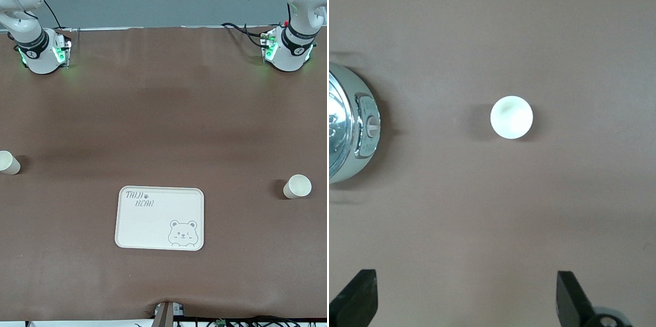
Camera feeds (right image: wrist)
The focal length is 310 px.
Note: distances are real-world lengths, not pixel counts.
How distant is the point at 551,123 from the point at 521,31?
0.195 metres

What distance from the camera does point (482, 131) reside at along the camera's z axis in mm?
647

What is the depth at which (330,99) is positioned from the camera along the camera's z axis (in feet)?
1.922

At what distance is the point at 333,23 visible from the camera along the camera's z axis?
2.053ft

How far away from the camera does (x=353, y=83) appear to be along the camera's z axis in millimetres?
559

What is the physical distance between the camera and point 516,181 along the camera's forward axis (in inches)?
25.90

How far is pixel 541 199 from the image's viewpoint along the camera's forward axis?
0.661 m

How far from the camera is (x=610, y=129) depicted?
641 millimetres

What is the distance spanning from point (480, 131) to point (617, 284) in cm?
46.0

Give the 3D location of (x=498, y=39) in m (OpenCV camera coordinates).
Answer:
(0.012, -0.250, 0.624)

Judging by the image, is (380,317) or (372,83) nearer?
(372,83)

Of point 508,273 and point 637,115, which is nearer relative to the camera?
point 637,115

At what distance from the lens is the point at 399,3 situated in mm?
619

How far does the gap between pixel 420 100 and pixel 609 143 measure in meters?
0.406

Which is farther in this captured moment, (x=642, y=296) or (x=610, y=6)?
(x=642, y=296)

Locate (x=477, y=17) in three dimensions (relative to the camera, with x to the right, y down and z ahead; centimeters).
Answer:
(-3.0, -29.3, 62.0)

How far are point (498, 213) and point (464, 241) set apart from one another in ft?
0.324

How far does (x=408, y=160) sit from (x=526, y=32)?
360 millimetres

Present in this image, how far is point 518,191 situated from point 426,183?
7.90 inches

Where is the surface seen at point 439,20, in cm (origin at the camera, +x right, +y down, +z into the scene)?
(-10.7, -28.9, 62.2)

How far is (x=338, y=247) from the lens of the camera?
683 mm
